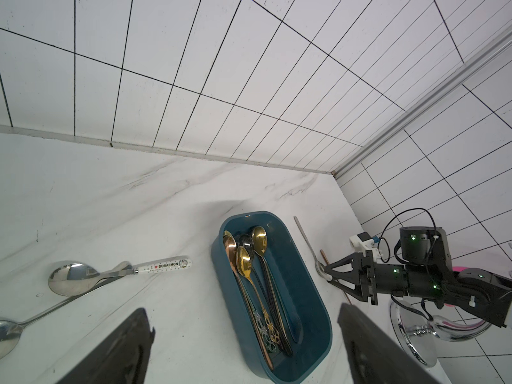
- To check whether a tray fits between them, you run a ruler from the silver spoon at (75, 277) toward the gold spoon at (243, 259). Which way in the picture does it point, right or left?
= right
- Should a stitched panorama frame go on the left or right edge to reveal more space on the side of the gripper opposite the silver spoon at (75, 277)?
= right
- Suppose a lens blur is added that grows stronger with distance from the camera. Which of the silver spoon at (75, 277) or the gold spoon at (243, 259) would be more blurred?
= the gold spoon
